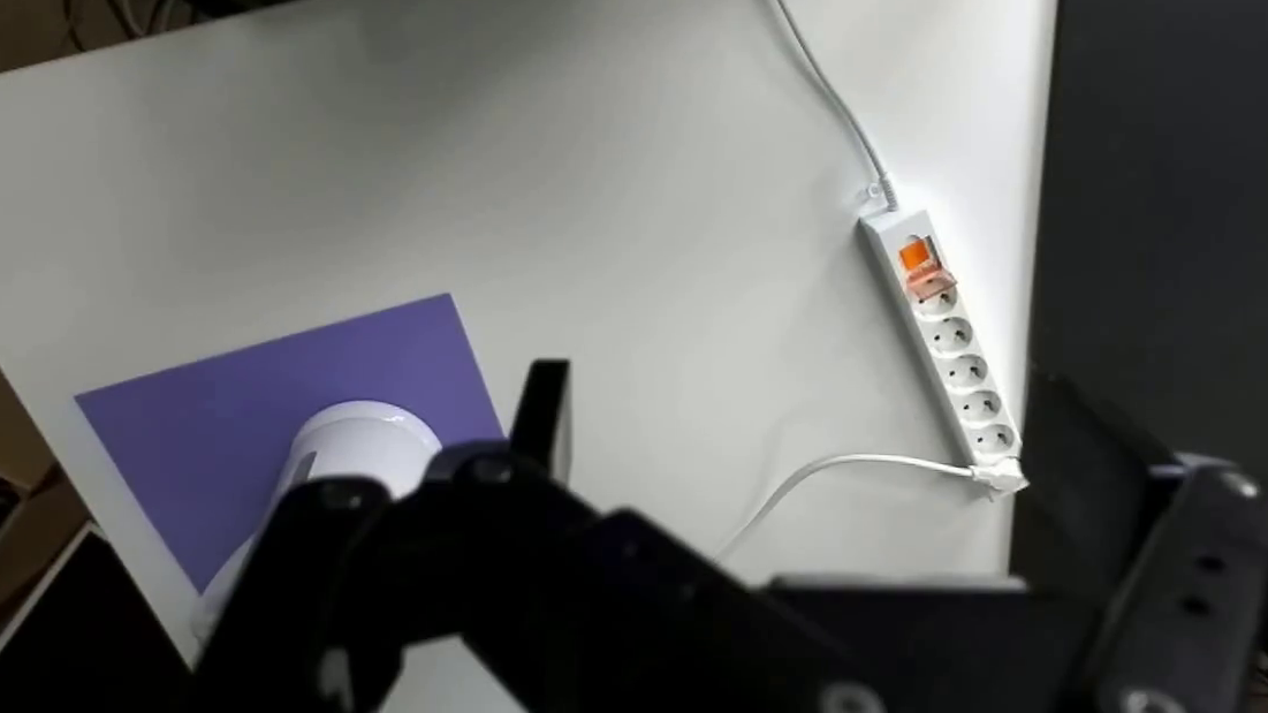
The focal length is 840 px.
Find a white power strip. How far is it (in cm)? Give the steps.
Position in the image: (923, 285)
Edge pixels: (922, 360), (975, 337)
Apparent span = √((975 − 922)² + (360 − 337)²) = 58 px
True span ≈ 5.2 cm
Depth = focal length × true span / apparent span = 840 × 5.2 / 58 = 75.3 cm
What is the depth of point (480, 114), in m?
0.660
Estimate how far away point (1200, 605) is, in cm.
8.5
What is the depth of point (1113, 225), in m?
0.769
